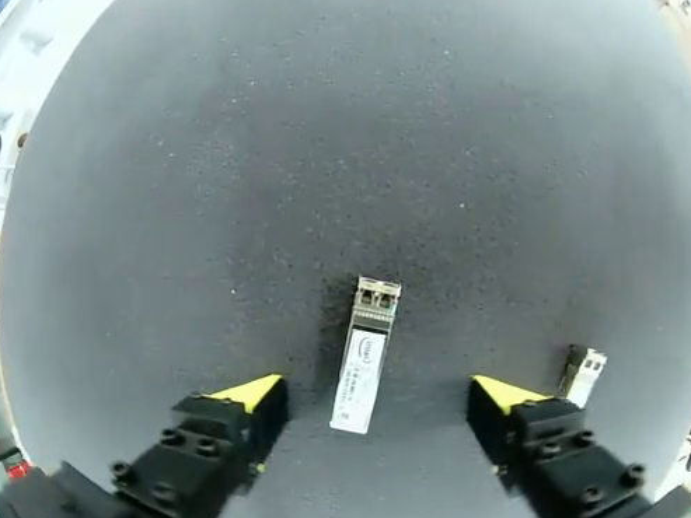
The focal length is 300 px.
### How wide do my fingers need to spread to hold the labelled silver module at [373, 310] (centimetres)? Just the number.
1.3

